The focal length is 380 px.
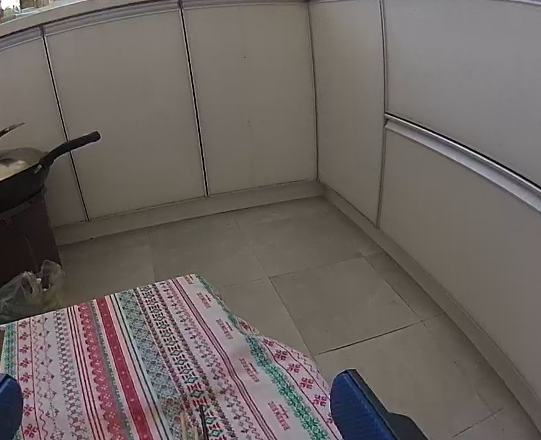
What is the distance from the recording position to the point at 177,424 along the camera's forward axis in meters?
0.34

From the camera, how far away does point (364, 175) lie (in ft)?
3.53

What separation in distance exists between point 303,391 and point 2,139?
1.04 meters

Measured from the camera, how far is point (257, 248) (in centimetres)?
114.3

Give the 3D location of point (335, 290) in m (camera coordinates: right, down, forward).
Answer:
(0.167, 0.173, 0.958)

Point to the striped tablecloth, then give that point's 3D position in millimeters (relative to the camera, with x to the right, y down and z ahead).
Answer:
(122, 358), at (-174, 166, 414)

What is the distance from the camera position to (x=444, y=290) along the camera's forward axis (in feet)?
2.81

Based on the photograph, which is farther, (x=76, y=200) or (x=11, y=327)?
(x=76, y=200)

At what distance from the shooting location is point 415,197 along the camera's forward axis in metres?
0.87

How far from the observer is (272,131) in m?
1.24

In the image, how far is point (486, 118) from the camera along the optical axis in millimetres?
606

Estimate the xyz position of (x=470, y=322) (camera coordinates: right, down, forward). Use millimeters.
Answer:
(468, 209, 770)

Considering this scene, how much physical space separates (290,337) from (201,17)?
897mm

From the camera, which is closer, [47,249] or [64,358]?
[64,358]

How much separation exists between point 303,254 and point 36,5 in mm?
1448

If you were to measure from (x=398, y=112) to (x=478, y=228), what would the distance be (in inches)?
12.95

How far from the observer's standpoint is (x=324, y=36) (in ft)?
3.52

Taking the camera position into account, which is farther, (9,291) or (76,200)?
(76,200)
